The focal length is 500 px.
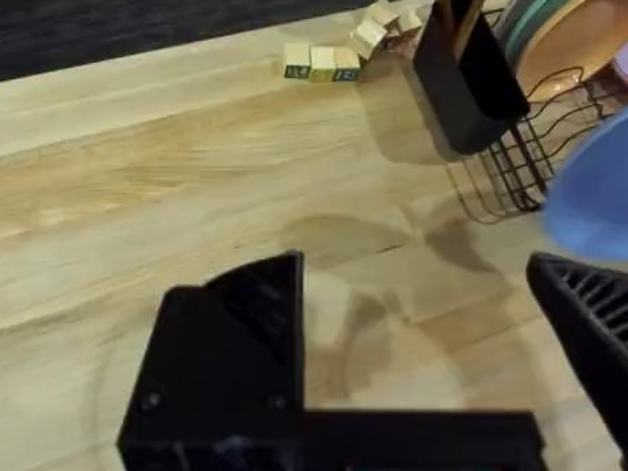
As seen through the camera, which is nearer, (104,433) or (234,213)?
(104,433)

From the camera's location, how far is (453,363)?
56.7 cm

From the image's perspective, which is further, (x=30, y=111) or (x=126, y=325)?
(x=30, y=111)

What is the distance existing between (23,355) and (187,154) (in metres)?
0.27

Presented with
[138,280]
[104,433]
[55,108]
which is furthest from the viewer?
[55,108]

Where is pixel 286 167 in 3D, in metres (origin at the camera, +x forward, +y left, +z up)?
(0.594, 0.034, 0.082)

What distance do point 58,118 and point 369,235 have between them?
38.3 cm

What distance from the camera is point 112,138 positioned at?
0.57 meters

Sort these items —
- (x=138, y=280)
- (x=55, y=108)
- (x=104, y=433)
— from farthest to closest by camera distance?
(x=55, y=108)
(x=138, y=280)
(x=104, y=433)

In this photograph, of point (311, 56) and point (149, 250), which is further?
point (311, 56)

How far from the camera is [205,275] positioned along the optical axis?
54.4cm

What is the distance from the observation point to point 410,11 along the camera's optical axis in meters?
0.66

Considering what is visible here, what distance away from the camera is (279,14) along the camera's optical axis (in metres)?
1.74

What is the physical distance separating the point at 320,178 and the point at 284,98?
112 millimetres

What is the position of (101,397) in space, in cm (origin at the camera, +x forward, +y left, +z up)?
(49.4, 21.3, -16.3)

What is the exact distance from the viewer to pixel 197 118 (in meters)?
0.59

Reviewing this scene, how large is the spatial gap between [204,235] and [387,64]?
0.33 meters

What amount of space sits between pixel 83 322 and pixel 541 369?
0.51m

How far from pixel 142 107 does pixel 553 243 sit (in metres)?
0.53

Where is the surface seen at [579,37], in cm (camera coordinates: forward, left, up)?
(62.0, -32.8, 24.4)

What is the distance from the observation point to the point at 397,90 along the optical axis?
650 mm

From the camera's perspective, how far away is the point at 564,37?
0.61 meters

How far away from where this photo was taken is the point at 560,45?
0.62 m
